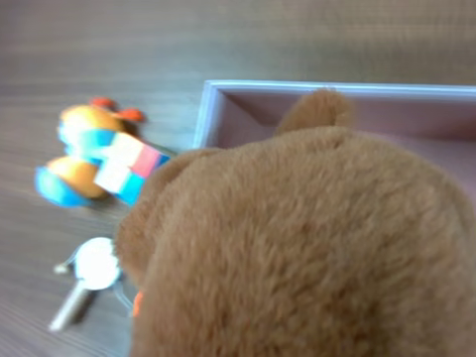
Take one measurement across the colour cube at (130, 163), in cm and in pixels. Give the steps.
True span: about 5.0 cm
Endpoints: (112, 193), (144, 143)
Span in pixels = sqrt((144 - 112)^2 + (193 - 143)^2) = 59 px
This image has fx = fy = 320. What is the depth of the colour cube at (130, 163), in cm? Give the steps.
Depth = focal length * true span / span in pixels = 320 * 5.0 / 59 = 27.1 cm
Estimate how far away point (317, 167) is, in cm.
7.6
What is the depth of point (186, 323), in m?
0.06
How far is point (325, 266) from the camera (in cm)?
6.4
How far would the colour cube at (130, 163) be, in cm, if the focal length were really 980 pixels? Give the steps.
Depth = focal length * true span / span in pixels = 980 * 5.0 / 59 = 83.1 cm
